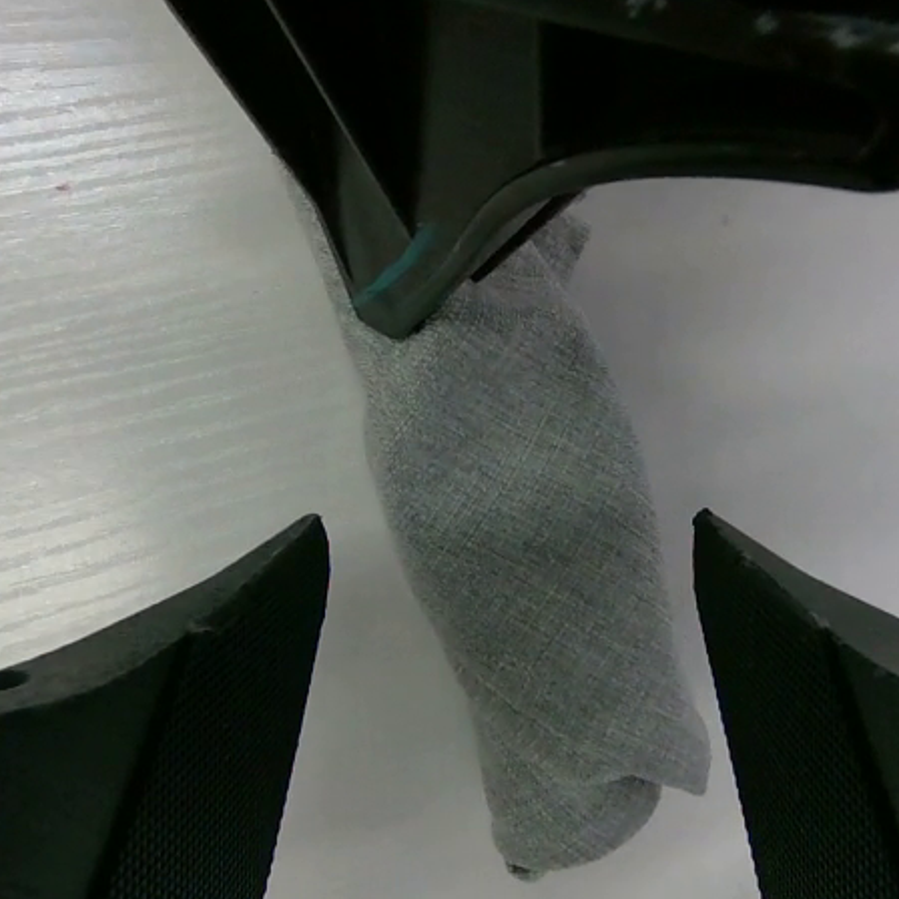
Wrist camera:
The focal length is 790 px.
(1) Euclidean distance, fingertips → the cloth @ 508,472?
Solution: ~0.015 meters
